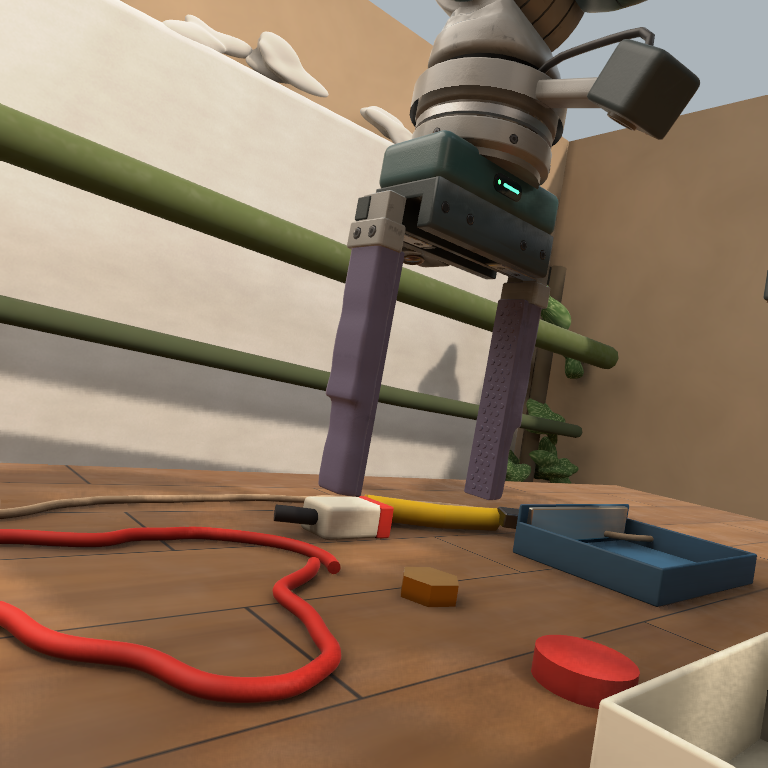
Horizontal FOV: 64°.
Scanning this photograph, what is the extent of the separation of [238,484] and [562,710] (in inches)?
16.37

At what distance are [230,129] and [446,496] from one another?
1494 millimetres

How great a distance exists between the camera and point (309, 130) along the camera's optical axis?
197.8cm

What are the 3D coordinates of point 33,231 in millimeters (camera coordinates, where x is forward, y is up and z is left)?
(1503, 377, 866)

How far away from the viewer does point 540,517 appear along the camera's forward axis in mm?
503

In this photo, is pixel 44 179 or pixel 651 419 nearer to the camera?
pixel 44 179

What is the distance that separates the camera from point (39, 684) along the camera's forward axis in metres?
0.20

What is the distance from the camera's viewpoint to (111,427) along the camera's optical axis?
166.7 centimetres

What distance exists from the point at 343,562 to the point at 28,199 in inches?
58.94

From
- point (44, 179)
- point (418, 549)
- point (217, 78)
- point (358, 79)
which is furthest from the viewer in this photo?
point (358, 79)

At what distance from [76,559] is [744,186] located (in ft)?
9.22

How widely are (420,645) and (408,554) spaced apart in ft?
0.51

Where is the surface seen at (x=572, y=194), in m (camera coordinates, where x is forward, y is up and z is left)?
(3.052, 0.951, -0.946)

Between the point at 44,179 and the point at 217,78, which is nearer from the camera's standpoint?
the point at 44,179

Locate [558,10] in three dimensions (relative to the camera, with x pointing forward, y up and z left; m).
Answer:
(0.268, 0.165, -0.077)

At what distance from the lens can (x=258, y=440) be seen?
196.5 centimetres

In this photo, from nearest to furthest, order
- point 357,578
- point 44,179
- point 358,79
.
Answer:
1. point 357,578
2. point 44,179
3. point 358,79

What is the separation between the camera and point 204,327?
1.81 m

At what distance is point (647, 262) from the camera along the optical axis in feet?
8.89

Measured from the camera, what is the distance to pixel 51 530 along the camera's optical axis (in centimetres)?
36.1

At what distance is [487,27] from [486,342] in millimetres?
2429

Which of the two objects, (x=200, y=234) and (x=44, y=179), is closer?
(x=44, y=179)

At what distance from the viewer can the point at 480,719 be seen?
0.731 feet
